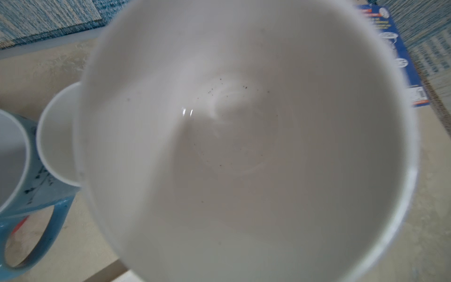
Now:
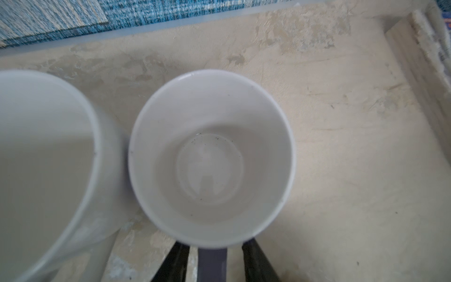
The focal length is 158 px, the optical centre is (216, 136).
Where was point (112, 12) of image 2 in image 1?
[105, 11]
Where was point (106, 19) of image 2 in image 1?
[100, 17]
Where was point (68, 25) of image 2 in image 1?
[67, 24]
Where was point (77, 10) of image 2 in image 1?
[76, 11]
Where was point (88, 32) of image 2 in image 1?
[85, 28]
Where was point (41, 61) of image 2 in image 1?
[54, 57]
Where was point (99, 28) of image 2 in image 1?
[94, 24]
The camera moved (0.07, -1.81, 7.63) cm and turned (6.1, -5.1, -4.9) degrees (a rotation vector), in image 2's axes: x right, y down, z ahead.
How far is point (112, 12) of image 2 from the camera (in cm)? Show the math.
Match in image 1: (105, 11)
Lens distortion: small, but non-square pixels can throw off triangulation
Depth ≈ 21.6 cm
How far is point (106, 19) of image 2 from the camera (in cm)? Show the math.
Match in image 1: (100, 17)
Lens distortion: small, but non-square pixels can throw off triangulation
Depth ≈ 22.0 cm
